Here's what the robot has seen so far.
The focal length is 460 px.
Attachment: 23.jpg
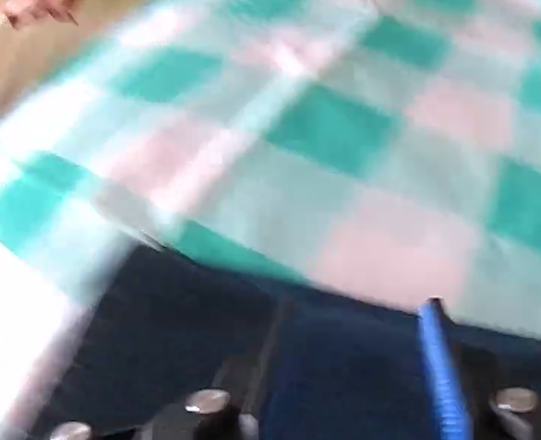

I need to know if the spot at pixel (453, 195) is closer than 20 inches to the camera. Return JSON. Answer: {"result": true}
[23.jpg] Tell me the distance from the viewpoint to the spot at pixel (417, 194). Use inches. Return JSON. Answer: {"result_in": 8}
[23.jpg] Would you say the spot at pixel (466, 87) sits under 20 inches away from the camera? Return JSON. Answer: {"result": true}
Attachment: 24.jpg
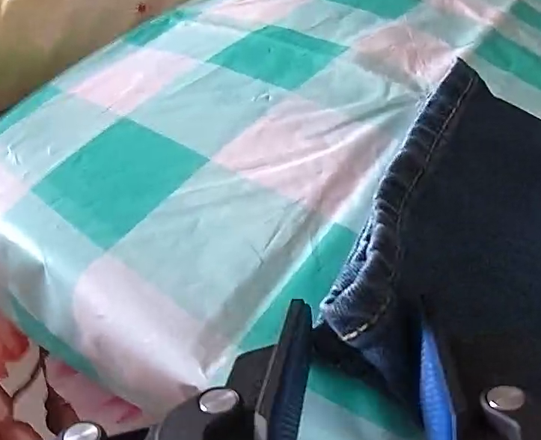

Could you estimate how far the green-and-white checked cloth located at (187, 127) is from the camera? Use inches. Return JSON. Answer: {"result_in": 8}
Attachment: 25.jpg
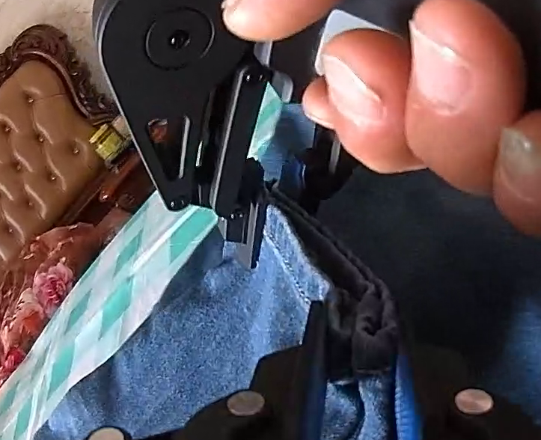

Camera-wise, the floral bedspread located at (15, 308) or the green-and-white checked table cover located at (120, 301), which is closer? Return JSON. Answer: {"result": "green-and-white checked table cover"}
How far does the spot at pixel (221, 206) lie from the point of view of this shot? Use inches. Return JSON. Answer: {"result_in": 7}
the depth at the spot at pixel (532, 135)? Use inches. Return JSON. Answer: {"result_in": 2}
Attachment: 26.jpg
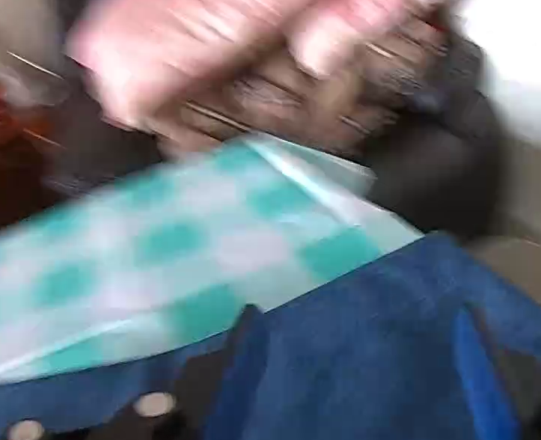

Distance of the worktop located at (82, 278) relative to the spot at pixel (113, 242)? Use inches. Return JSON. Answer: {"result_in": 2}
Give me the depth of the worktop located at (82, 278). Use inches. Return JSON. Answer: {"result_in": 15}
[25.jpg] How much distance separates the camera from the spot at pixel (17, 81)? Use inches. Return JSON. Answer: {"result_in": 53}
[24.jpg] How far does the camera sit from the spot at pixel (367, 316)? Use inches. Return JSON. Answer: {"result_in": 4}
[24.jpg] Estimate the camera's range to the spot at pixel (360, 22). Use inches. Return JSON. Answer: {"result_in": 10}
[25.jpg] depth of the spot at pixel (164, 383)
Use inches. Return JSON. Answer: {"result_in": 9}
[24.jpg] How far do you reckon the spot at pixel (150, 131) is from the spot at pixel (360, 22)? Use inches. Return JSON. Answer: {"result_in": 6}
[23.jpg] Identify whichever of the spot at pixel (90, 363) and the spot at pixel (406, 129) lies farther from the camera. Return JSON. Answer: {"result": "spot at pixel (406, 129)"}
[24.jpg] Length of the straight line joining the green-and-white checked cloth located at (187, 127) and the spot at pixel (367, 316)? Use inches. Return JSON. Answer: {"result_in": 5}
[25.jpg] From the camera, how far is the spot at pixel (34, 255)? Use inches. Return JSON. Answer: {"result_in": 52}
